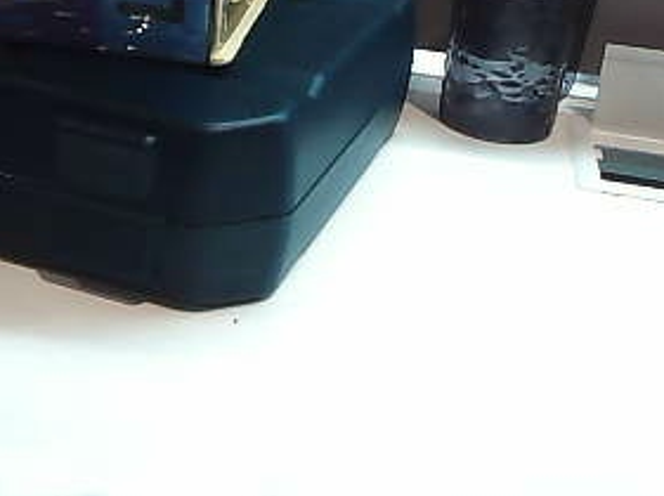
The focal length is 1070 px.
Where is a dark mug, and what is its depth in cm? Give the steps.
Position in the image: (525, 10)
Edges: (453, 40), (577, 61)
Apparent size = sqrt((577 - 453)**2 + (61 - 40)**2) = 126 px
True size ~ 8.1 cm
Depth = focal length * true size / apparent size = 1070 * 8.1 / 126 = 68.8 cm
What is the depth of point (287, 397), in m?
0.41
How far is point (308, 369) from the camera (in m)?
0.43
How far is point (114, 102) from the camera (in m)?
0.44
